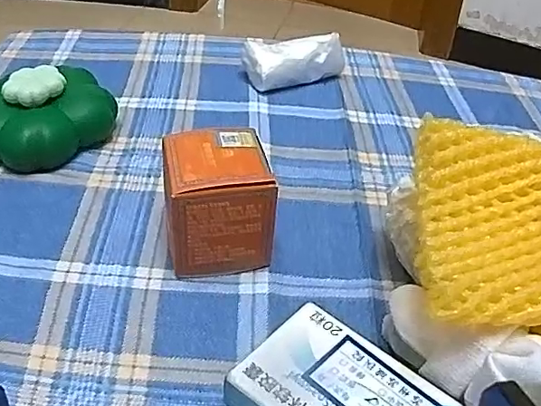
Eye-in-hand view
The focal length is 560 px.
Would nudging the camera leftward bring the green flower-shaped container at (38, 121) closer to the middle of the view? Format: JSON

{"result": "yes"}

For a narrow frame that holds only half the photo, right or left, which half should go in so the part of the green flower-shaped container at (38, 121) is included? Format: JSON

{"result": "left"}

